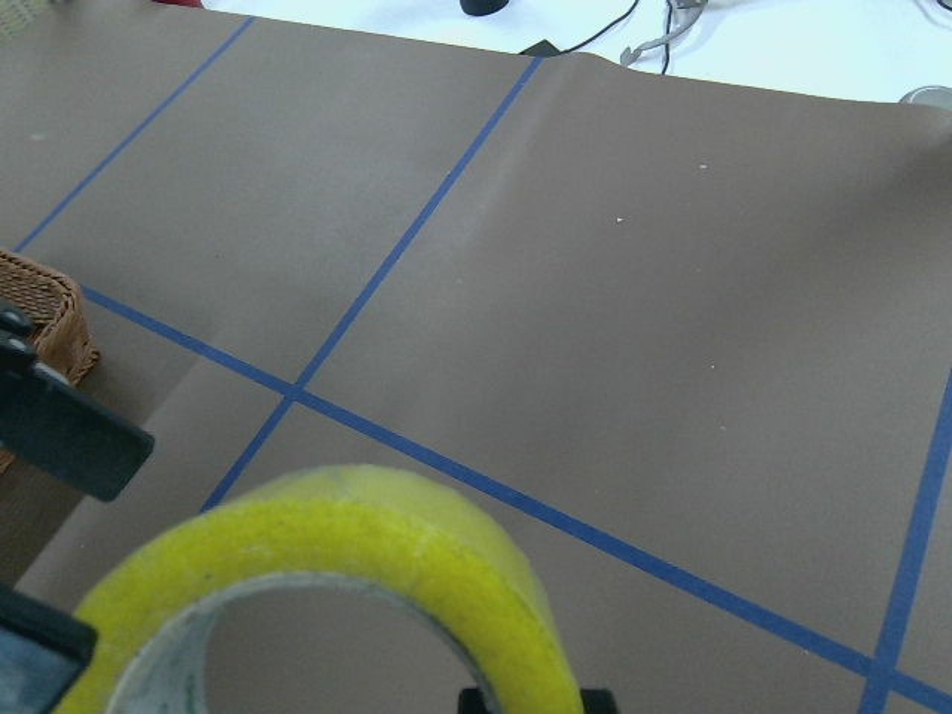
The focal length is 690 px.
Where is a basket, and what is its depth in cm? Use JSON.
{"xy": [40, 290], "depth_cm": 56.4}
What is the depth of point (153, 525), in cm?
48.3
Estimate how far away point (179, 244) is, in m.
0.644
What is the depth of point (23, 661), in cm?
11.0
